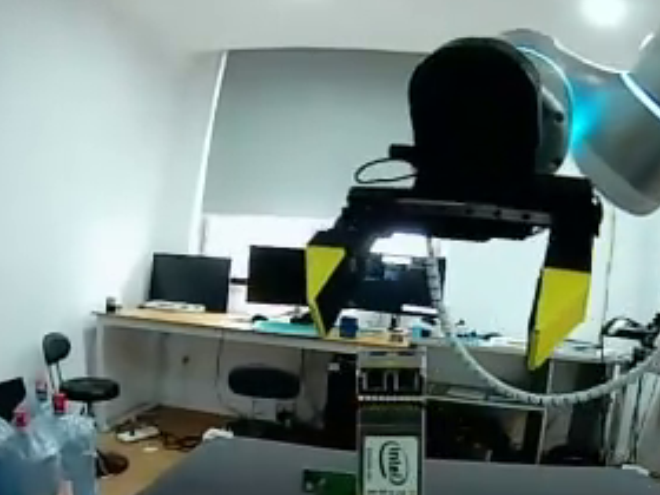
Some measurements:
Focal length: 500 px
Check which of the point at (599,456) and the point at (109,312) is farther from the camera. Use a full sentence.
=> Seen from the camera, of the point at (599,456) and the point at (109,312) the further one is the point at (109,312).
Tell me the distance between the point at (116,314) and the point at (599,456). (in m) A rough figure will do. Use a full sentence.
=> The segment joining the point at (116,314) and the point at (599,456) has a length of 2.8 m.
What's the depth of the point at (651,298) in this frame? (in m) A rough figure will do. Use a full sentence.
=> Looking through the camera, the point at (651,298) is about 2.7 m away.
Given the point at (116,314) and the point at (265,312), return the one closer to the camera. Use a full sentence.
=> Between the point at (116,314) and the point at (265,312), the one that comes first in depth is the point at (116,314).
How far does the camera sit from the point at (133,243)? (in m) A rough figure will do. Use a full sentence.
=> Along the camera's viewing axis, the point at (133,243) is 3.1 m out.
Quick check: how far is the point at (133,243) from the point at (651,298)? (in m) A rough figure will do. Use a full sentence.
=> The segment joining the point at (133,243) and the point at (651,298) has a length of 3.4 m.
